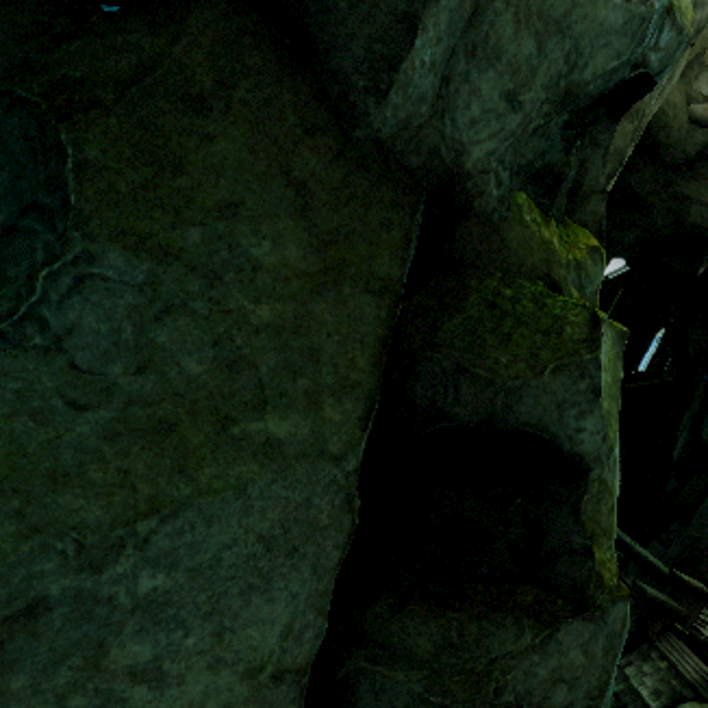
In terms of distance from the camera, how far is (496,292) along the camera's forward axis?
526cm

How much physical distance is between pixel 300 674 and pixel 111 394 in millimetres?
1902

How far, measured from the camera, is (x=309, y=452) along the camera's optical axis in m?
3.94

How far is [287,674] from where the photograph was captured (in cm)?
394

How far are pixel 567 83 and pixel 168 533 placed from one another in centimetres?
454

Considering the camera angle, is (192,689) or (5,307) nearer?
(5,307)

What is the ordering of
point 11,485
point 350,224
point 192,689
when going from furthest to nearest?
point 350,224 > point 192,689 > point 11,485

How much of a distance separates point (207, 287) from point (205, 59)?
1300 millimetres

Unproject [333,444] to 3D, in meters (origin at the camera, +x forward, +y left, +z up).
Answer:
(4.02, 0.10, -0.52)

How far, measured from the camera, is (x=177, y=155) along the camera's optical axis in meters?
3.78

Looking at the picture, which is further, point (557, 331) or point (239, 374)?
point (557, 331)

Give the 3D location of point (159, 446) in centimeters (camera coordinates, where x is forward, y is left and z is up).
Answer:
(359, 94, -46)

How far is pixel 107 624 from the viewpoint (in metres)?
3.49

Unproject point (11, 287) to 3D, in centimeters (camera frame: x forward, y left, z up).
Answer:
(351, 157, 30)

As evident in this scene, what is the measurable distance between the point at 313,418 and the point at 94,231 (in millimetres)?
1446

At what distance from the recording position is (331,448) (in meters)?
4.01

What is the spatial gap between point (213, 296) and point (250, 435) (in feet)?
2.48

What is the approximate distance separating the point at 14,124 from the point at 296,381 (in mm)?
1849

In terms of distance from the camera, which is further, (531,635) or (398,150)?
(398,150)

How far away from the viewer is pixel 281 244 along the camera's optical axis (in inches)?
158

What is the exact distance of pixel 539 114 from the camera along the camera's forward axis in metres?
5.64

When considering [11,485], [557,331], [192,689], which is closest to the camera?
[11,485]

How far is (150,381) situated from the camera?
3.61 meters
